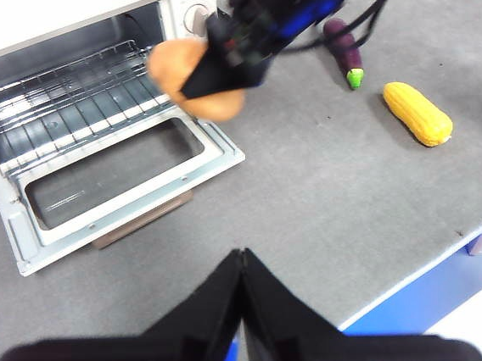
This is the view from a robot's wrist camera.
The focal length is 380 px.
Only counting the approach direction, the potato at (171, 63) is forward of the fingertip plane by 11.3 inches.
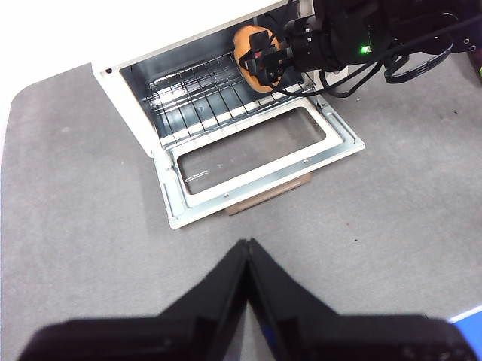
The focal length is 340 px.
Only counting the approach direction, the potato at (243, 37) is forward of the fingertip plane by 17.0 inches.
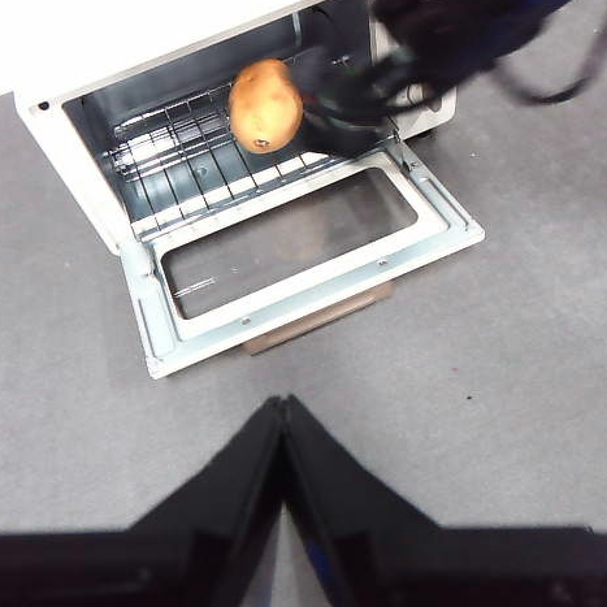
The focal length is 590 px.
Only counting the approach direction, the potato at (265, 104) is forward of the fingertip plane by 15.7 inches.
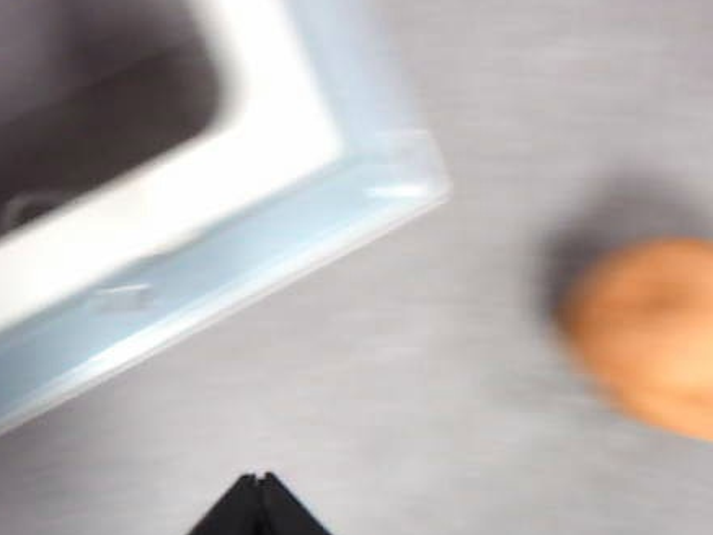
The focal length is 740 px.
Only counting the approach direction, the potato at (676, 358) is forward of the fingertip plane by 4.8 inches.
